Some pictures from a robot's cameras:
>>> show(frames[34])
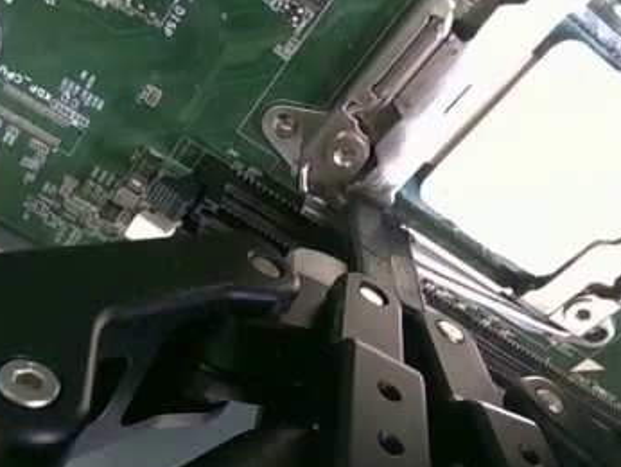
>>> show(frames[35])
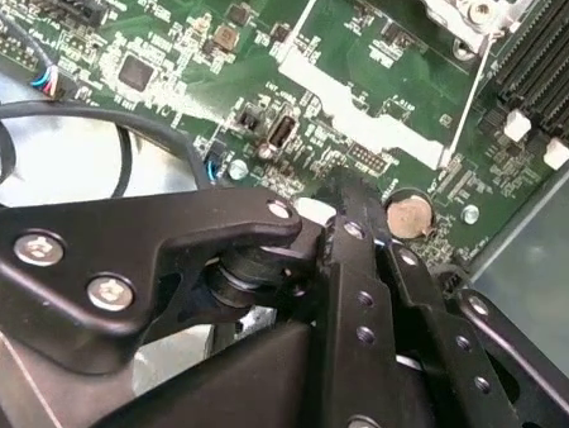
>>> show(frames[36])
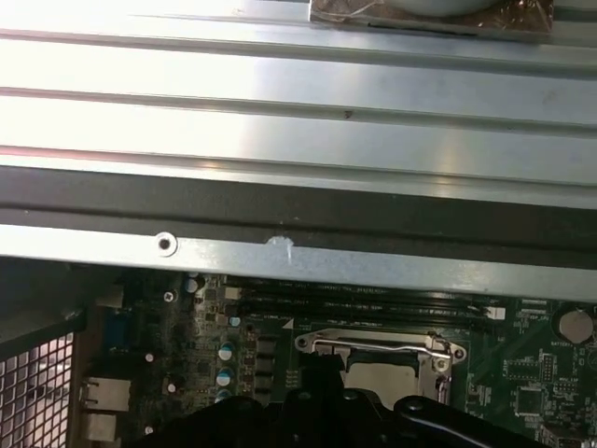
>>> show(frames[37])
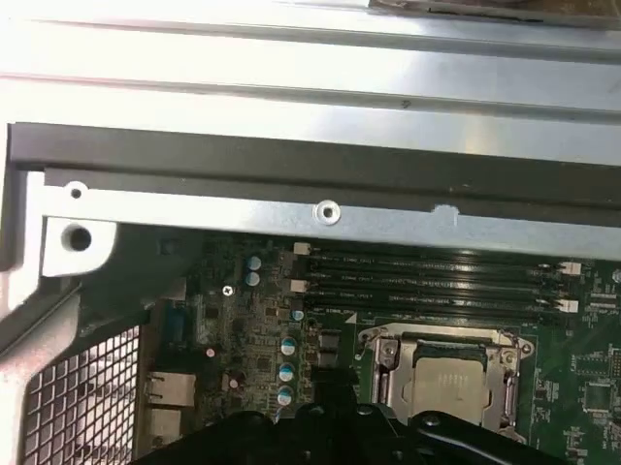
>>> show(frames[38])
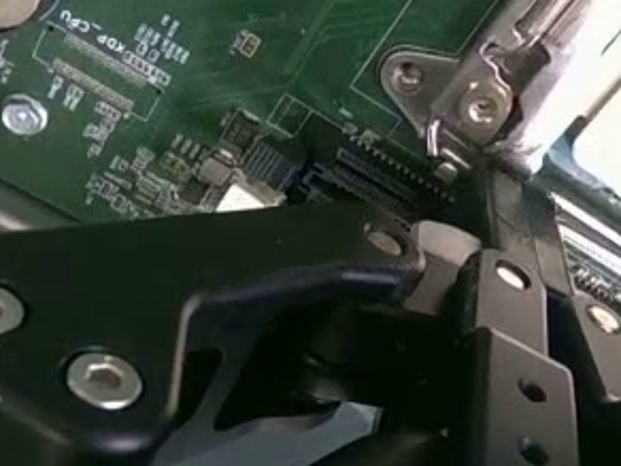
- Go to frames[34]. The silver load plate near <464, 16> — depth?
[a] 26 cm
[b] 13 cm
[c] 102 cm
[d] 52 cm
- [b] 13 cm
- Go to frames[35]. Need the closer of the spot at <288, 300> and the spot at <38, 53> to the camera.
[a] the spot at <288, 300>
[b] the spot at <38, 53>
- [a] the spot at <288, 300>
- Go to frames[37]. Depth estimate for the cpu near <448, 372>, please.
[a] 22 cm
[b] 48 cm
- [a] 22 cm
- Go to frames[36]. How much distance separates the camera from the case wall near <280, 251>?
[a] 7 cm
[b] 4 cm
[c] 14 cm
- [a] 7 cm
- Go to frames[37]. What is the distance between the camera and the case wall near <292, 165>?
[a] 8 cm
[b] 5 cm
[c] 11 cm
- [a] 8 cm
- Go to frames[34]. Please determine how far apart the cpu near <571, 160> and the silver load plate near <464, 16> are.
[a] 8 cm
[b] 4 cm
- [b] 4 cm
